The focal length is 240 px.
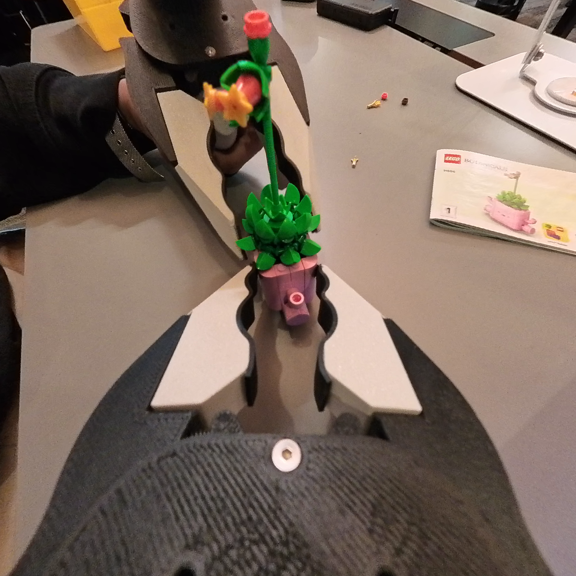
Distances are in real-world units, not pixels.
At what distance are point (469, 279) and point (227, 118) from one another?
0.646 ft

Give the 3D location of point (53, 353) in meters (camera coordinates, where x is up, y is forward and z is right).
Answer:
(-0.047, 0.172, -0.167)

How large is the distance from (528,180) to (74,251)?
42.3cm

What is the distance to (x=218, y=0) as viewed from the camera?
13.9 centimetres

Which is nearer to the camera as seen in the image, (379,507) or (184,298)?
(379,507)

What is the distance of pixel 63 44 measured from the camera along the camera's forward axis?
17.42 inches

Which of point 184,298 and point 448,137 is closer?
point 184,298

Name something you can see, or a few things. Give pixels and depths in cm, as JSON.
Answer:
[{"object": "printed instruction booklet", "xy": [498, 199], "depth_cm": 21.5}]

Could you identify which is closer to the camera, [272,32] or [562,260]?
[272,32]

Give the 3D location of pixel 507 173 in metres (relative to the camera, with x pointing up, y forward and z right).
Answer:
(0.109, 0.231, 0.210)

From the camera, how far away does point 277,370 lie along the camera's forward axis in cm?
16.0

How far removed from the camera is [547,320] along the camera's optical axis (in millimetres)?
168

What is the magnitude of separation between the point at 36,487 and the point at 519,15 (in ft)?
12.195

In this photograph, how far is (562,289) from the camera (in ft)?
0.583

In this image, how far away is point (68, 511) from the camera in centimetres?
4.5

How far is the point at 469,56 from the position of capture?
0.357m

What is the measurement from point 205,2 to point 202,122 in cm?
6.7

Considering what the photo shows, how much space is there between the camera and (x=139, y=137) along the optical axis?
226mm
